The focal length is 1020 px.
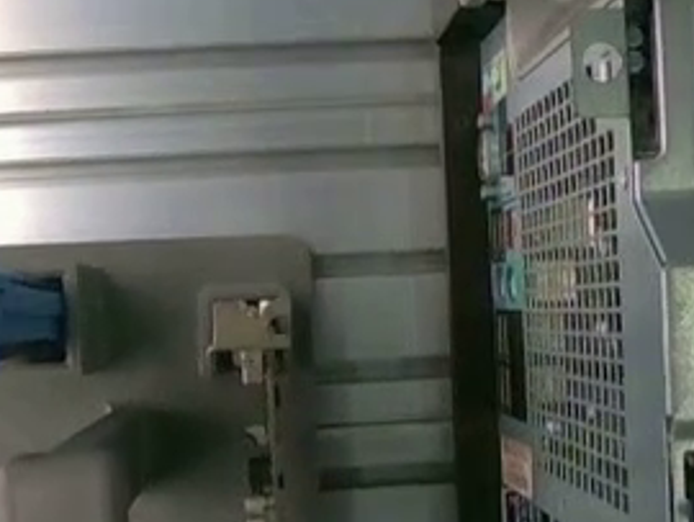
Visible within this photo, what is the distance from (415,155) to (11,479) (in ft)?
0.688

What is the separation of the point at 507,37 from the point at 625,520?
165 millimetres

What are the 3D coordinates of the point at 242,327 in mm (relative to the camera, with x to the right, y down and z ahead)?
(-26, 17, 251)

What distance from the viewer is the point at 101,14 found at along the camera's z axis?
380 mm

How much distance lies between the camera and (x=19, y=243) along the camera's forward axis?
37.3 centimetres

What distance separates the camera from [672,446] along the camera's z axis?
0.215 meters

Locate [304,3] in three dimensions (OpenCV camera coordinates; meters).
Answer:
(-0.016, -0.095, 0.385)

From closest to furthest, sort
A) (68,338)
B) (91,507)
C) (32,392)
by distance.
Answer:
1. (91,507)
2. (68,338)
3. (32,392)

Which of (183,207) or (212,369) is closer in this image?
(212,369)

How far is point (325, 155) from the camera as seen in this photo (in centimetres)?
38.3

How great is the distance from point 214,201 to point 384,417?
0.103 m

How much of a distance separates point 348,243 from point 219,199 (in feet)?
0.166

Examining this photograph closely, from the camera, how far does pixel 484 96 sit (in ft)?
1.198

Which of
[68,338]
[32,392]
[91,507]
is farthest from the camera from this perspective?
[32,392]

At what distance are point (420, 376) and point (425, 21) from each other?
0.435ft

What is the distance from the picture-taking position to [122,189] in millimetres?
377

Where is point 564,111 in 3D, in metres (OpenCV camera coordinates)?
(0.058, -0.040, 0.279)

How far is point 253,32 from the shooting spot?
383mm

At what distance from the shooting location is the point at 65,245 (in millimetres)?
369

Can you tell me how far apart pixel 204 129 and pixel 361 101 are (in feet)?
0.195

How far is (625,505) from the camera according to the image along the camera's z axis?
24.2cm

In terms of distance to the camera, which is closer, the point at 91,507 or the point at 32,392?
the point at 91,507

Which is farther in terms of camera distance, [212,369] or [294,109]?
[294,109]
